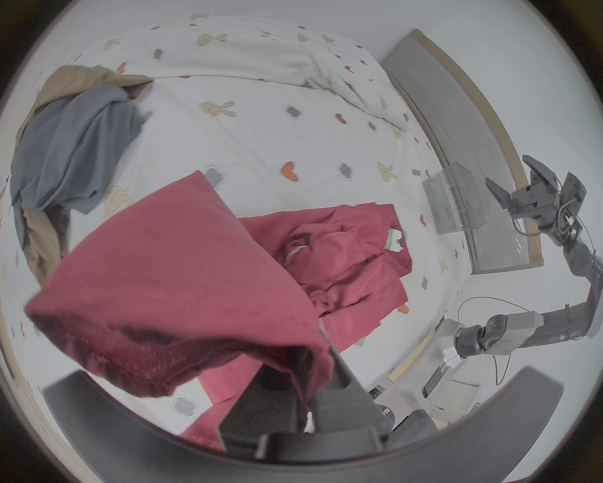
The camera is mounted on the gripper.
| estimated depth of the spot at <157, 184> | 20.0 centimeters |
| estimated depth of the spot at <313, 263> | 22.8 centimeters |
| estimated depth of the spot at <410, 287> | 37.6 centimeters |
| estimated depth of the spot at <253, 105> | 29.3 centimeters |
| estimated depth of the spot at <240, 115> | 27.7 centimeters |
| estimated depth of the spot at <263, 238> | 23.9 centimeters |
